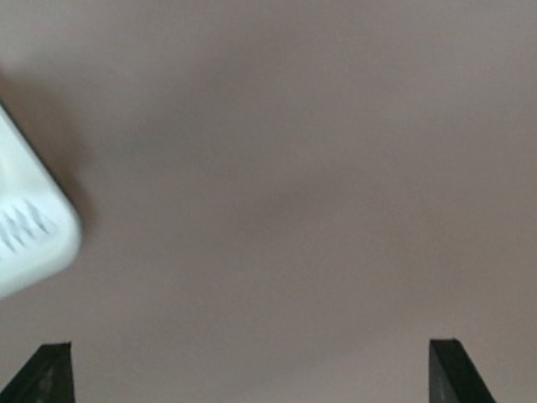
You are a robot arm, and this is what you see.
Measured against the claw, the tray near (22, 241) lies left.
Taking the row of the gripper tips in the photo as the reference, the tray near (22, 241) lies above it.
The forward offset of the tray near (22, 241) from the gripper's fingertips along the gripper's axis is 23 cm.
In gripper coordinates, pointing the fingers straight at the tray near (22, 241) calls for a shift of 16 cm left and 4 cm down.
